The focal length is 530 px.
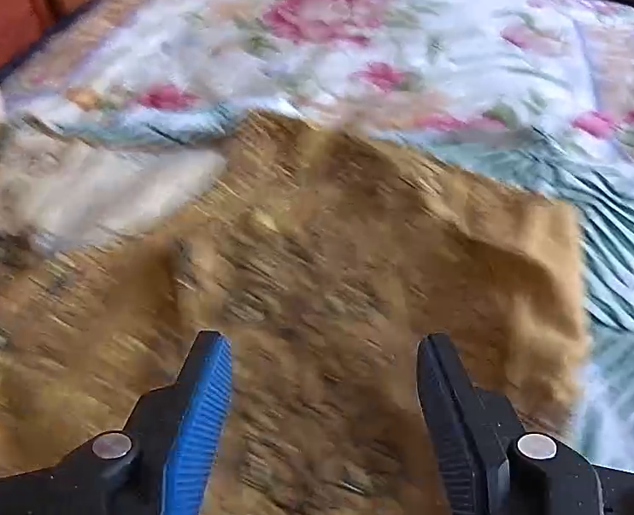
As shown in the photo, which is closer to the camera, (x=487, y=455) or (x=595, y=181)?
(x=487, y=455)

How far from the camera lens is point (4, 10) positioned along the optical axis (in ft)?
3.207

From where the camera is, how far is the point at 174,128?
0.902 feet

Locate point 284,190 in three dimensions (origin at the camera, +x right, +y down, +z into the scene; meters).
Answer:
(-0.014, -0.029, 0.227)

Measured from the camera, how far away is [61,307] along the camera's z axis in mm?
191

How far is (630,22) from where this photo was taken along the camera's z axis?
3.050ft

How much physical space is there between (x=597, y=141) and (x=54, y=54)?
0.971m

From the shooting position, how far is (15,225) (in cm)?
22.4

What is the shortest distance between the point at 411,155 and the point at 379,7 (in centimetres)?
89.0

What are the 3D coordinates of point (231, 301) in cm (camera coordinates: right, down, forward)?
(-3.0, 1.6, 18.8)

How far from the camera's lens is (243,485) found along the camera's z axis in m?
0.144

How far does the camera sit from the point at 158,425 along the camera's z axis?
0.083 metres

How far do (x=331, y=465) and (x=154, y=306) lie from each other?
8.9 cm

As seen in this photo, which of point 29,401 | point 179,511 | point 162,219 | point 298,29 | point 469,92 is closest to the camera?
point 179,511

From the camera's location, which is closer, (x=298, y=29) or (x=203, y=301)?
(x=203, y=301)

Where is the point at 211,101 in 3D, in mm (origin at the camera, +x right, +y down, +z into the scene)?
(-158, -231, 753)

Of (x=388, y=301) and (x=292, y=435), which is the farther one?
(x=388, y=301)

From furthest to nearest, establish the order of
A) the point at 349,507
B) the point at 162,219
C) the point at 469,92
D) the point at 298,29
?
the point at 298,29 → the point at 469,92 → the point at 162,219 → the point at 349,507

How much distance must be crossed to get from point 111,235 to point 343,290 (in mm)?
105

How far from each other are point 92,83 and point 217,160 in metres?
0.700

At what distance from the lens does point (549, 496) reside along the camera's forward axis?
6.4cm

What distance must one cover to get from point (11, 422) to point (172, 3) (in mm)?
1105

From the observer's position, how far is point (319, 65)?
0.818m
